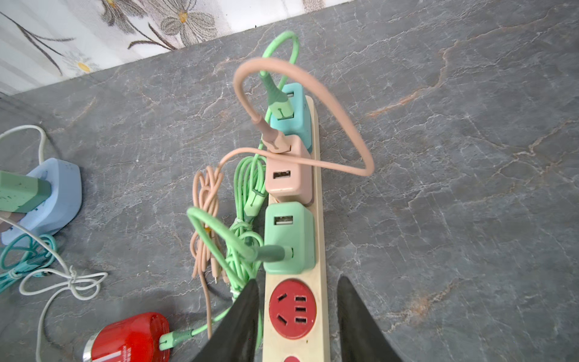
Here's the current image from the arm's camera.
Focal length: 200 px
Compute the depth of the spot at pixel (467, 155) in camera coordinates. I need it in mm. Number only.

180

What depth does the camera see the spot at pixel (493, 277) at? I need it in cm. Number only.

15.0

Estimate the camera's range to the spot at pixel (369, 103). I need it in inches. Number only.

8.8

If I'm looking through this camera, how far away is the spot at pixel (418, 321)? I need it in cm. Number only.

15.3

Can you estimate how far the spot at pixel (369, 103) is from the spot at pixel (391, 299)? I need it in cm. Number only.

17.6

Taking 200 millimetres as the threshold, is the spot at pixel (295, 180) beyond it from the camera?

No

